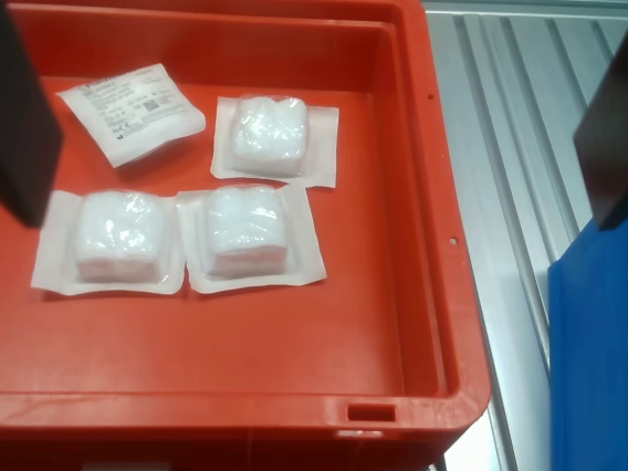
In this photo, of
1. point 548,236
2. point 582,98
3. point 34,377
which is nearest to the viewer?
point 34,377

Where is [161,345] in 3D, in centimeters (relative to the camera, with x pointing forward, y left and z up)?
(38.4, 8.7, -6.3)

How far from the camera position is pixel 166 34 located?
45.7 cm

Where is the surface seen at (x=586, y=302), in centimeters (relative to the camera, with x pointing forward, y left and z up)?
(37.8, -15.0, -3.7)

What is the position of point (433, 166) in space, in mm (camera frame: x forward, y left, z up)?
(380, -67, 39)

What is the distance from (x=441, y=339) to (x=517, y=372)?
94mm

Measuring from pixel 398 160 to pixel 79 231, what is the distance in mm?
197

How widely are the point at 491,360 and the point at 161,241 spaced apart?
0.208 metres

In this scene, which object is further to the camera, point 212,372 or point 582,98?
point 582,98

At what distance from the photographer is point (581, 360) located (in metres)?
0.372

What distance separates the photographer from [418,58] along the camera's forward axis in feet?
1.400

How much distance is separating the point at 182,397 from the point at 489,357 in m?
0.195

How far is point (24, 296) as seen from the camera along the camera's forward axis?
39.1 centimetres

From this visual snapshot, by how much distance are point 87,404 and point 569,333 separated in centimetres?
26.6

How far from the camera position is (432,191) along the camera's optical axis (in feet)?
1.214

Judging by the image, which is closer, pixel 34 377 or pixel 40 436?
pixel 40 436

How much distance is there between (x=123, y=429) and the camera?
0.289 metres

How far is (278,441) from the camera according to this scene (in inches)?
12.10

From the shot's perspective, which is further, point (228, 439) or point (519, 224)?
point (519, 224)

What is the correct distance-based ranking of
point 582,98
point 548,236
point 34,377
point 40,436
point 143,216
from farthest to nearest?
point 582,98, point 548,236, point 143,216, point 34,377, point 40,436

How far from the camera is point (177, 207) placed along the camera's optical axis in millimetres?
427

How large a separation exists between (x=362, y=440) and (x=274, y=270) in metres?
0.134

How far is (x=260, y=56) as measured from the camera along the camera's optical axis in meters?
0.477
